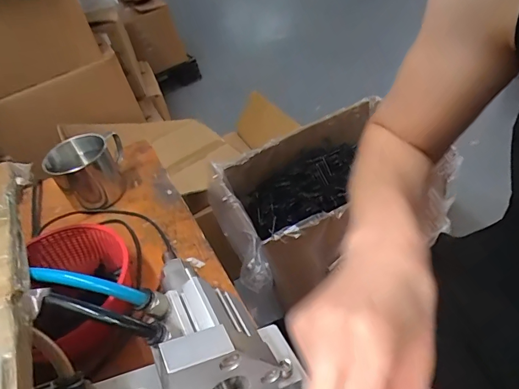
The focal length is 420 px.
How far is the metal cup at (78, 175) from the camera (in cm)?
49.6
